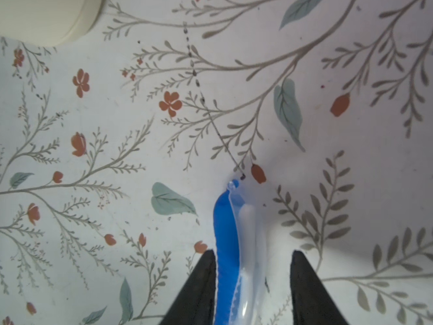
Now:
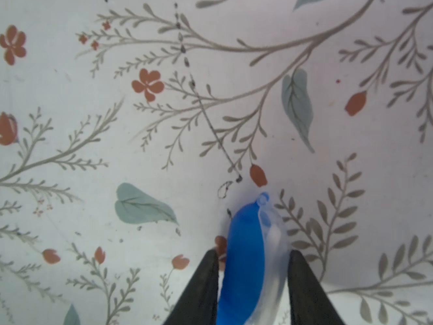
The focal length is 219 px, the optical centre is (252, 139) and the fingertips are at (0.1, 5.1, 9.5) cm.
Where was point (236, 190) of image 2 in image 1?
[241, 186]
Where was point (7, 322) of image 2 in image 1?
[84, 288]
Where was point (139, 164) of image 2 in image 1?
[166, 167]
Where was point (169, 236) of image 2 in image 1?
[191, 225]
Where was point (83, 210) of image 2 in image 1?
[130, 204]
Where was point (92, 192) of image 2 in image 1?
[135, 190]
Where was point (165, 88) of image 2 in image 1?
[183, 105]
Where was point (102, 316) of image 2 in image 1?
[146, 289]
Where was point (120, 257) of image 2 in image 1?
[156, 241]
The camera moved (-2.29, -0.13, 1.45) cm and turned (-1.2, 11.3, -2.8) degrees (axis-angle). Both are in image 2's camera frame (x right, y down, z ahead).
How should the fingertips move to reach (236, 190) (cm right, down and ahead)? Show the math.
In image 1: (241, 186)
Lens distortion: small
With the camera's turn undone = (241, 186) rotated by (1.2, -11.3, 2.8) degrees = (195, 181)
Parallax in x = 195 - 236 = -41 px
Pixels from centre = 195 - 252 = -57 px
Depth = (focal length × move right - pixels from centre × move ahead) / parallax = (219 × (-2.29) - (-57) × 1.45) / (-41) = (-501.51 - (-82.65)) / (-41) = -418.86 / (-41) = 10.2 cm
Right of the camera ≈ -0.8 cm
Down from the camera ≈ 2.2 cm
From the fingertips = (right, down, depth) - fingertips = (-0.8, 2.2, 10.2) - (0.1, 5.1, 9.5) = (-0.9, -2.9, 0.7) cm
Between the fingers? no
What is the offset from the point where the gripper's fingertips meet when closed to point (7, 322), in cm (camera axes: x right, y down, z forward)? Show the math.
In image 1: (84, 288)
Lens distortion: small
With the camera's turn undone = (84, 288) rotated by (1.2, -11.3, 2.8) degrees = (-4, 300)
Parallax in y = 300 - 322 = -22 px
Pixels from centre = 300 - 139 = 161 px
Depth = (focal length × move down - pixels from centre × move ahead) / parallax = (219 × (-0.13) - 161 × 1.45) / (-22) = (-28.47 - 233.45) / (-22) = -261.92 / (-22) = 11.9 cm
Right of the camera ≈ -13.4 cm
Down from the camera ≈ 9.3 cm
From the fingertips = (right, down, depth) - fingertips = (-13.4, 9.3, 11.9) - (0.1, 5.1, 9.5) = (-13.5, 4.2, 2.4) cm
Between the fingers? no
